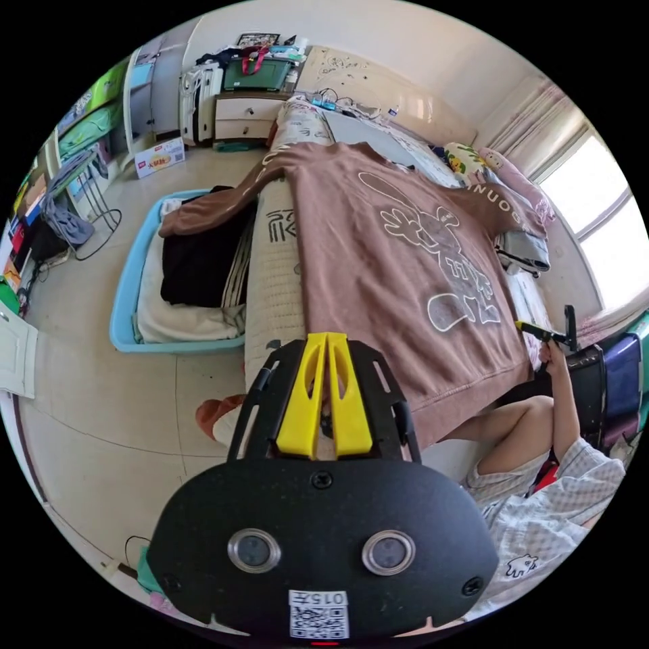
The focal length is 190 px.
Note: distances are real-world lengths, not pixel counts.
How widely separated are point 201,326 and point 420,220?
0.533 m

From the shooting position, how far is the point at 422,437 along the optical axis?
0.177 meters

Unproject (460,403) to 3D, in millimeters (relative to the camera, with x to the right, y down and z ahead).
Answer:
(176, 95, 203)

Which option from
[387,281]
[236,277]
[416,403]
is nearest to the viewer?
[416,403]

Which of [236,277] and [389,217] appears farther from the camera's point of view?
[236,277]

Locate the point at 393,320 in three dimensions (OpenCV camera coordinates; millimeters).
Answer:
(77, -13, 211)

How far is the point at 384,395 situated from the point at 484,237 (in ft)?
2.264

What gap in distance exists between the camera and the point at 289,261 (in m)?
0.220

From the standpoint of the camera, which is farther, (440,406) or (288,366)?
(440,406)

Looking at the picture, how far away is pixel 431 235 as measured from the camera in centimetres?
32.7

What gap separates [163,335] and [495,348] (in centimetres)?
68.4

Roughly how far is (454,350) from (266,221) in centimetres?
32.8

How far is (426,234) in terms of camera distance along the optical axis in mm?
320

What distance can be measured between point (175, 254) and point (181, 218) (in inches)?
4.47

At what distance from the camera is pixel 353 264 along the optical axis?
0.232m

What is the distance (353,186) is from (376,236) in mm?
146

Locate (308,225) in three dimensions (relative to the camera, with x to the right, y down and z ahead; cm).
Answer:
(-2.5, -14.1, 23.0)

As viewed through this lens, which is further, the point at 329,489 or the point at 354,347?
the point at 354,347

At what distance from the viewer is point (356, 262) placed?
23.5 cm

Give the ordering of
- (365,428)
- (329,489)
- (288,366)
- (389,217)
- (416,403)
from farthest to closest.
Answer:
(389,217), (416,403), (288,366), (365,428), (329,489)

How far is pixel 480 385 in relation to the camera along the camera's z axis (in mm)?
222

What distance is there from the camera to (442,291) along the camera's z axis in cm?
26.1

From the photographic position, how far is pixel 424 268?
10.64 inches
